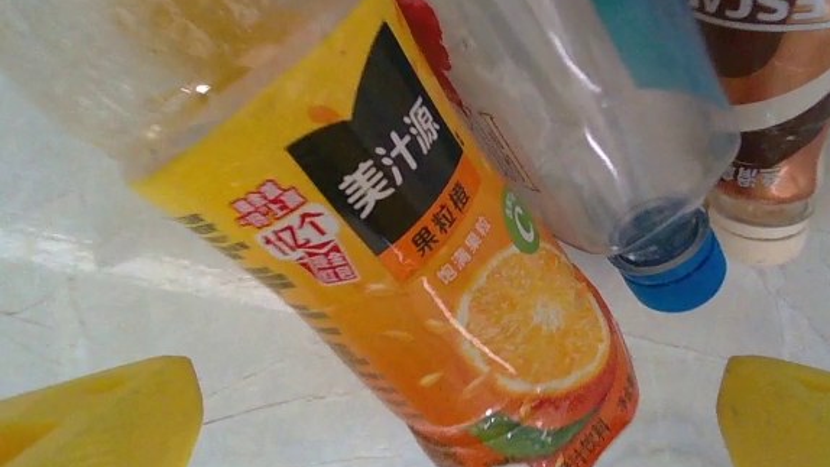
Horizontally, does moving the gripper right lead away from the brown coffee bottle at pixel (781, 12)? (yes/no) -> no
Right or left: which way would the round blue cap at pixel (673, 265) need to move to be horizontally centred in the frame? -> left
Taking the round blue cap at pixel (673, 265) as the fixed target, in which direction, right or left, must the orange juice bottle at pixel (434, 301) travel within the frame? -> right
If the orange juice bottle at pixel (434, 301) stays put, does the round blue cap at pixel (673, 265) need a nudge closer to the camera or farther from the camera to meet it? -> closer
